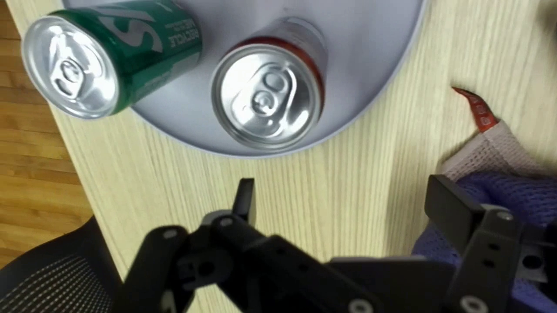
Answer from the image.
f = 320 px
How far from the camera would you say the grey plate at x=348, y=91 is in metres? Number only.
0.244
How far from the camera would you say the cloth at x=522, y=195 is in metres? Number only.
0.233
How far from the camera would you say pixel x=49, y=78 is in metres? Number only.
0.163
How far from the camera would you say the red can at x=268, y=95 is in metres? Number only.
0.154
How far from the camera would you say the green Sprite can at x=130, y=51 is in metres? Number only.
0.171
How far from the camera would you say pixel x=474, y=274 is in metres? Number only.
0.081
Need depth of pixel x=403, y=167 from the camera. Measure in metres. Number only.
0.267
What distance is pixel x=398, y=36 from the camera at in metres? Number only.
0.220
